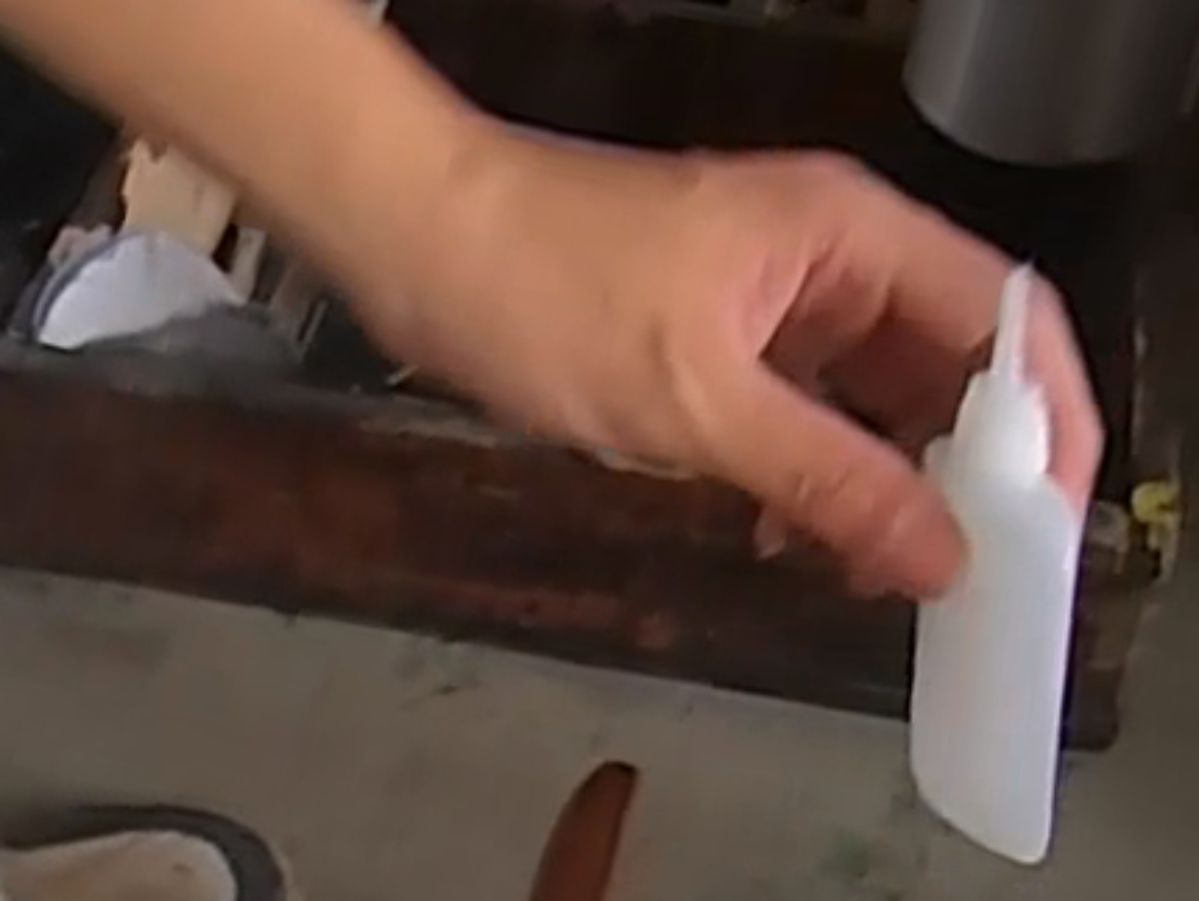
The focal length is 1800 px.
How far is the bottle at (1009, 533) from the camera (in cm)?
33.0
